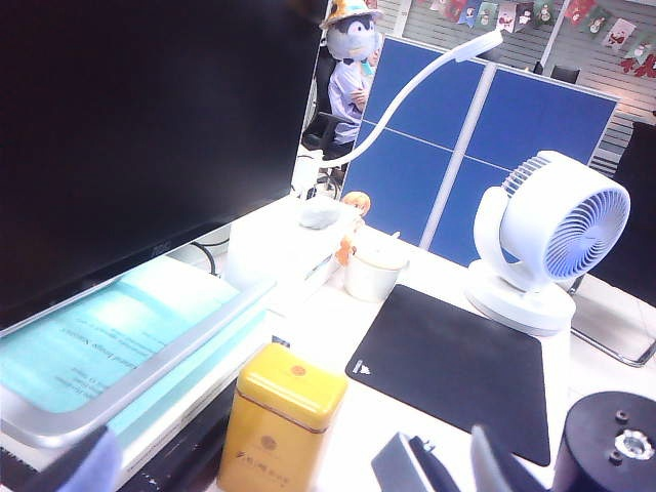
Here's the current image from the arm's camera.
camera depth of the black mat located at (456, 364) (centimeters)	70
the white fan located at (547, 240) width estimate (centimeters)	22
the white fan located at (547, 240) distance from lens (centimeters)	76
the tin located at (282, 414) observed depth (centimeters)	37
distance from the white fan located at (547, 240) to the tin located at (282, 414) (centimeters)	56
